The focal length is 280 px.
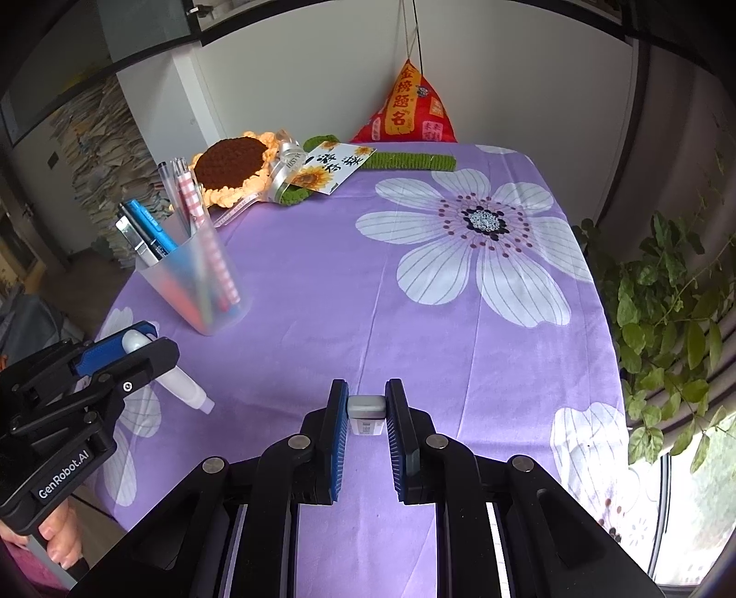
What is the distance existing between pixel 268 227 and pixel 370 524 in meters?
0.310

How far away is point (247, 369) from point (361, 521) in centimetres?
13.9

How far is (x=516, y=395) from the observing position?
166 millimetres

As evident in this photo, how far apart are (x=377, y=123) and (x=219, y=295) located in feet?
1.433

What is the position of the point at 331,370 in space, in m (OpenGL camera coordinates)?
(-0.024, -0.040, -0.197)

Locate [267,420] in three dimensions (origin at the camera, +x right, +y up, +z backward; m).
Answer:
(-0.069, -0.074, -0.180)

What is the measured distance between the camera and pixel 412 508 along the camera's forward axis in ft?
0.449

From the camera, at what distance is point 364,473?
6.05 inches

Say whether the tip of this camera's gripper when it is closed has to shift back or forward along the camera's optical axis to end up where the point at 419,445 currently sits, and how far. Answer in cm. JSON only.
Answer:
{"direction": "back", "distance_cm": 5.0}

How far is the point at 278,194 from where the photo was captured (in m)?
0.300

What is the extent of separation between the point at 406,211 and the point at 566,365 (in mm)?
217

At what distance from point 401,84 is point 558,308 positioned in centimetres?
47.4

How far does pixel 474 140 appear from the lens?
0.534 meters

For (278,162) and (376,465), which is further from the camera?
(278,162)

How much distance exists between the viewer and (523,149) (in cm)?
51.6

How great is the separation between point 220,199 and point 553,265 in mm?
383

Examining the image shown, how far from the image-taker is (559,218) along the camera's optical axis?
25.4cm

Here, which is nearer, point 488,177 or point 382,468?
point 382,468

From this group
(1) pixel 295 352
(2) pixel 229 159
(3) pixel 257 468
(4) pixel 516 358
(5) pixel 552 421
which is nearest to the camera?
(3) pixel 257 468

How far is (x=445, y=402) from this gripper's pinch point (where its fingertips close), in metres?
0.070

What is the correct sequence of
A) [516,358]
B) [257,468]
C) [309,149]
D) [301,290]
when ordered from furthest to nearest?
[309,149] > [301,290] > [516,358] > [257,468]

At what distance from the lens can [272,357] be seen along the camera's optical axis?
0.209 meters

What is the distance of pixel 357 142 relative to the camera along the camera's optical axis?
0.482 metres

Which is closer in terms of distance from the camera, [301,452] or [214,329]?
[301,452]

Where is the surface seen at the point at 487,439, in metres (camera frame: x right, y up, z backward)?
(0.076, -0.079, -0.153)

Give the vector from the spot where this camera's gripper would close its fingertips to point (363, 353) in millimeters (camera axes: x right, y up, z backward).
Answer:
(-3, 8, -72)

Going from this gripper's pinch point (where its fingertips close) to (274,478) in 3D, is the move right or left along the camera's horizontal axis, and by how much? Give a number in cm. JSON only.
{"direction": "left", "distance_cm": 2.4}
